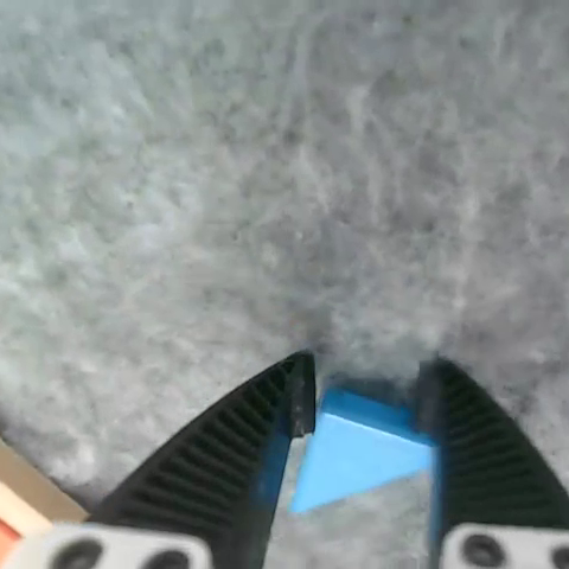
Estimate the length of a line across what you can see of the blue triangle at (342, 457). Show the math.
Actual span ≈ 2.3 cm
Endpoints: (307, 447), (405, 477)
Span in pixels = √((405 − 307)² + (477 − 447)²) = 102 px
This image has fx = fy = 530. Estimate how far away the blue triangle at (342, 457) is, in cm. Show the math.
Distance from the camera = focal length × actual span ÷ span in pixels = 530 × 2.3 ÷ 102 = 12.0 cm
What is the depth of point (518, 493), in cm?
8.6
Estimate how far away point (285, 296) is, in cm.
11.2
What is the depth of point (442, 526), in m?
0.080
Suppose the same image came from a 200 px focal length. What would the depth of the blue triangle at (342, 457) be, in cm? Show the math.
Distance from the camera = focal length × actual span ÷ span in pixels = 200 × 2.3 ÷ 102 = 4.5 cm
